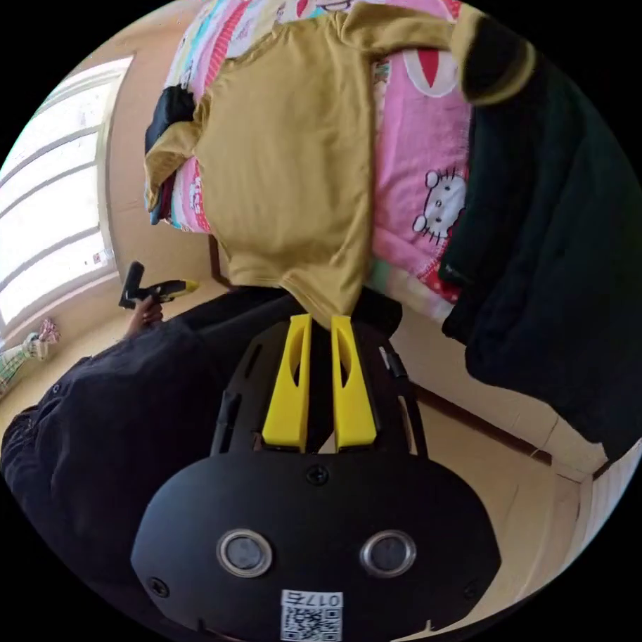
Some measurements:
### What's nearer the camera in this picture, the surface at column 453, row 219 or the surface at column 378, row 389?
surface at column 378, row 389

### the depth at the surface at column 188, row 302? In inches, please. No need to be exact.
50

### what is distance of the surface at column 427, row 275 to the camera
In inches, please. No need to be exact.
7

